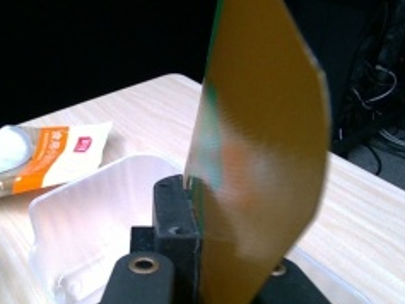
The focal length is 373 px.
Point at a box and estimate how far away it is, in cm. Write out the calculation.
Pixel: (86, 221)
Opposite edges: (42, 281), (131, 156)
Size in pixels = sqrt((131 - 42)^2 + (281 - 156)^2) = 153 px
True size: about 14.2 cm
Depth = focal length * true size / size in pixels = 373 * 14.2 / 153 = 34.6 cm
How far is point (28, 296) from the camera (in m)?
0.339
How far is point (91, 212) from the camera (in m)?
0.344
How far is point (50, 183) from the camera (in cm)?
39.8
